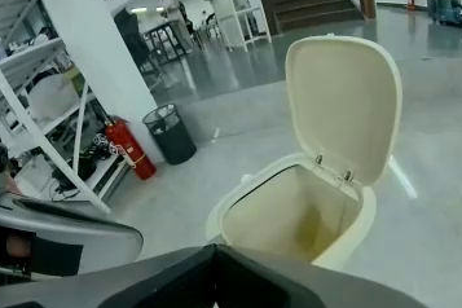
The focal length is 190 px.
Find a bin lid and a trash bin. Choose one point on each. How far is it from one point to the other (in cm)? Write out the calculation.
Bin lid: at (343, 82), depth ~ 23.3 cm
Trash bin: at (165, 126), depth ~ 116.3 cm
Gap in the image plane ~ 51.0 cm
Depth gap = 116.3 - 23.3 = 93.0 cm
Straight-line distance = sqrt(gap in the image plane**2 + depth gap**2) = sqrt(51.0**2 + 93.0**2) = 106.1 cm
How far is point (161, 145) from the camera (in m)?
1.211
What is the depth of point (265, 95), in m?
1.093
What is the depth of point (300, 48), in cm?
25.8
